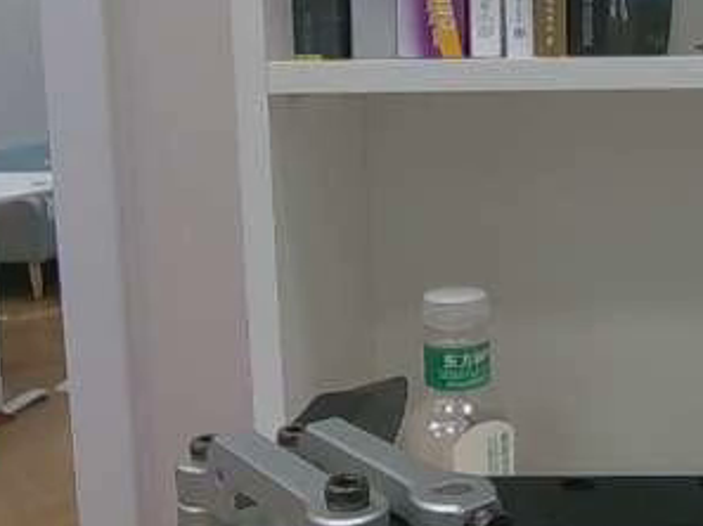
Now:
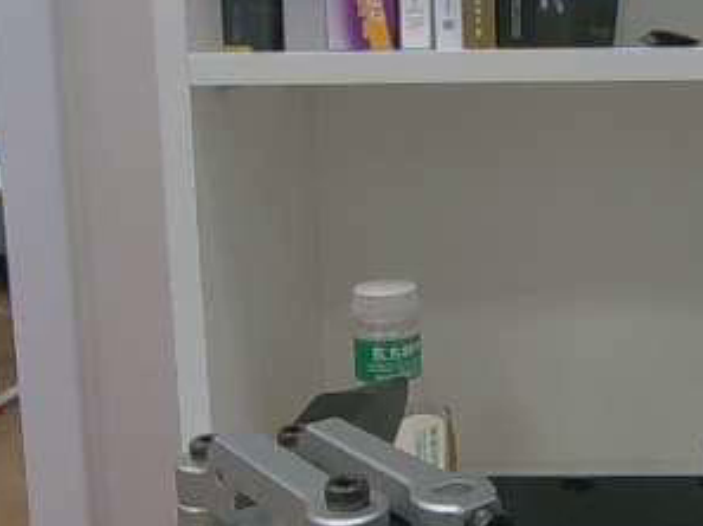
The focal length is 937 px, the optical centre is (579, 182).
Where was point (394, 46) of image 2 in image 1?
[464, 54]
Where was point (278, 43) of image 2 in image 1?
[346, 52]
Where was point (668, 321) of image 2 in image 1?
out of view
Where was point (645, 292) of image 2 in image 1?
[696, 298]
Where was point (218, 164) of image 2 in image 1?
[291, 172]
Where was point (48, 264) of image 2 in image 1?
[100, 271]
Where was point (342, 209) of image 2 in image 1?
[394, 216]
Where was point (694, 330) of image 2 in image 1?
out of view
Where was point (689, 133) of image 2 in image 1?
out of view
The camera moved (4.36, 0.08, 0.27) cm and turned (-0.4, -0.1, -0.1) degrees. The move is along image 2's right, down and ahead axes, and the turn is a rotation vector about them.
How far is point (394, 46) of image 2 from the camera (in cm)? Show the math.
Match in image 1: (464, 54)
Lens distortion: small
With the camera's turn undone = (464, 54) rotated by (0.4, 0.1, 0.1) degrees = (466, 47)
Disparity in x = 466 - 394 = 72 px
Pixels from centre = 466 - 579 = -113 px
Depth = (focal length × move right - pixels from centre × move ahead) / disparity = (937 × 4.36 - (-113) × 0.27) / 72 = (4085.32 - (-30.51)) / 72 = 4115.83 / 72 = 57.2 cm
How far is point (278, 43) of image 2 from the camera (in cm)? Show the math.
Match in image 1: (346, 52)
Lens distortion: small
With the camera's turn undone = (346, 52) rotated by (0.4, 0.1, 0.1) degrees = (348, 45)
Disparity in x = 348 - 278 = 70 px
Pixels from centre = 348 - 579 = -231 px
Depth = (focal length × move right - pixels from centre × move ahead) / disparity = (937 × 4.36 - (-231) × 0.27) / 70 = (4085.32 - (-62.37)) / 70 = 4147.69 / 70 = 59.3 cm
